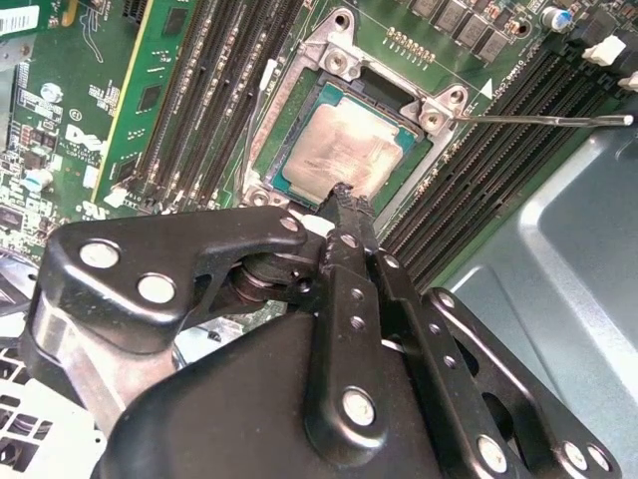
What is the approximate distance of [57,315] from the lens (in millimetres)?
64

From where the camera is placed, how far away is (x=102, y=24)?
0.493ft

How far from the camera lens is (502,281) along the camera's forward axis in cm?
18.6

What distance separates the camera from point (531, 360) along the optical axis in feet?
0.510

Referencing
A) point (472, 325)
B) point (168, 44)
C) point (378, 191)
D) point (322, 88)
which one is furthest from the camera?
point (378, 191)

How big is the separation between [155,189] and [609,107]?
0.663 feet

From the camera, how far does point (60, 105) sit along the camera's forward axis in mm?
168

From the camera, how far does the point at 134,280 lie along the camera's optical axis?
67mm

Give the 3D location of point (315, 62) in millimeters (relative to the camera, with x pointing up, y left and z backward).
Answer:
(69, 1, -155)

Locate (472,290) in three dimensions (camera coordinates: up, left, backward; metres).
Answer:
(-0.027, -0.080, -0.203)

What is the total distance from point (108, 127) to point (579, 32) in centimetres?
18.9

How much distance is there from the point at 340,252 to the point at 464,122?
9.7 centimetres

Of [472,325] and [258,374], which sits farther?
[472,325]

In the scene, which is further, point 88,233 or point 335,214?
point 335,214

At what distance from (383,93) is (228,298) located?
0.108 metres

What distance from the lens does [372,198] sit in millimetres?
184

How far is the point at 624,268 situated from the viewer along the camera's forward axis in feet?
0.466

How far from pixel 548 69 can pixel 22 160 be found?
0.234m

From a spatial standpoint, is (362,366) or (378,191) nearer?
(362,366)

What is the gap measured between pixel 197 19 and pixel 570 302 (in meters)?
0.178

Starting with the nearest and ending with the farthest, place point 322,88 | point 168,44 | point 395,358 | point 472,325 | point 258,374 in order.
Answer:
point 258,374
point 395,358
point 472,325
point 168,44
point 322,88

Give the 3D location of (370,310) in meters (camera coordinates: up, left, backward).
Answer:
(-0.016, -0.012, -0.088)

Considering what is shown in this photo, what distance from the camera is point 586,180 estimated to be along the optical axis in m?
0.172
